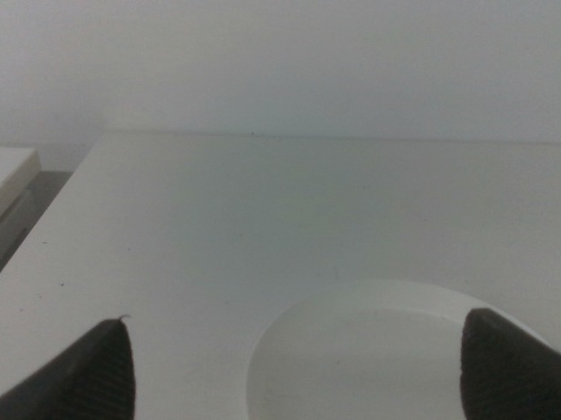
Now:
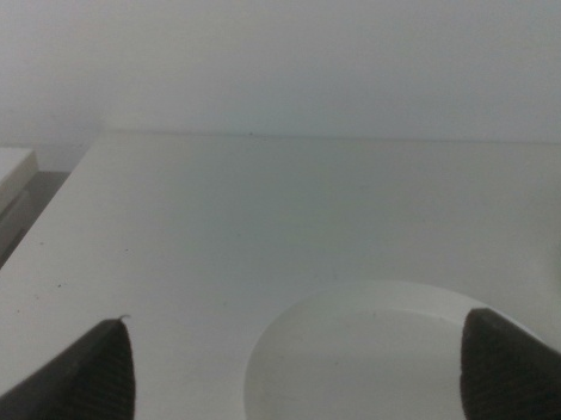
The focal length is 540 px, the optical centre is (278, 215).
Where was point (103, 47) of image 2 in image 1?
[106, 46]
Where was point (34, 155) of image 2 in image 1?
[36, 155]
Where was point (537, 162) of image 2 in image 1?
[541, 162]
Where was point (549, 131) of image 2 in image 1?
[553, 131]
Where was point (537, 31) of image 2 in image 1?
[541, 30]
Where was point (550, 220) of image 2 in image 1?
[554, 219]
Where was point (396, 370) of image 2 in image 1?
[399, 369]
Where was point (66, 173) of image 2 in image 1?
[68, 173]
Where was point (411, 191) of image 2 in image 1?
[413, 190]
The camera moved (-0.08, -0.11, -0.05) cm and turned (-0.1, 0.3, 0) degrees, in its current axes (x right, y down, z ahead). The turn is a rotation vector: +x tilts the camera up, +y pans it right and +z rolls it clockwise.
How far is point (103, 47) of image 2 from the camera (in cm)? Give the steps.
Same point in image 1: (106, 46)
Lens distortion: small
Without the rotation = (106, 46) rotated by (0.1, -0.3, 0) degrees = (103, 45)
Shift in y = 45 - 47 = -2 px, too small to triangulate
Depth by eye ≈ 57.0 cm
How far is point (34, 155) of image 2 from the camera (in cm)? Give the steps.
Same point in image 1: (36, 155)
Lens distortion: small
Without the rotation = (36, 155) rotated by (0.1, -0.3, 0) degrees = (33, 154)
Shift in x = 33 - 34 = -1 px, too small to triangulate
Depth by eye ≈ 57.1 cm
